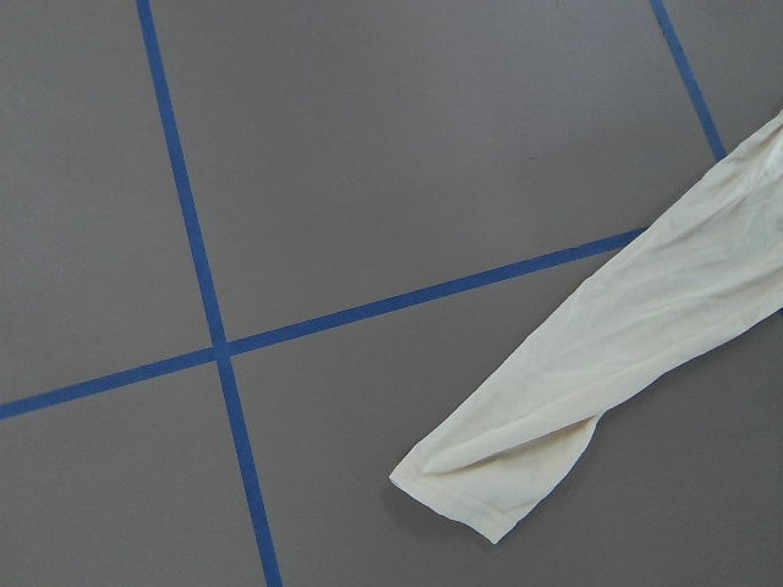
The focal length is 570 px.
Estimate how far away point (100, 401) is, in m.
0.387
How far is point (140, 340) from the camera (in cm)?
39.5
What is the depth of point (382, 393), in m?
0.394
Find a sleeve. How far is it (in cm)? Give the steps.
Position in the image: (697, 280)
Edge pixels: (579, 288), (657, 376)
Apparent span = √((657 − 579)² + (376 − 288)²) = 118 px
Real span ≈ 8.0 cm
Depth = focal length × real span ÷ apparent span = 570 × 8.0 ÷ 118 = 38.6 cm
